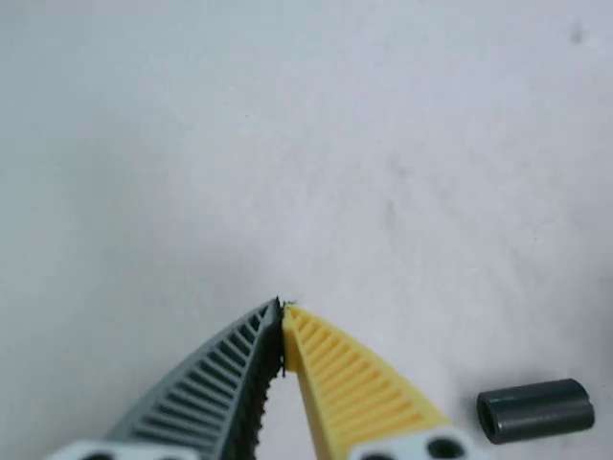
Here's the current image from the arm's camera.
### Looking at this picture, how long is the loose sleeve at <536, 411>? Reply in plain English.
About 4.1cm, I think.

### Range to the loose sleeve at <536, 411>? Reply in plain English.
16.0cm, roughly.

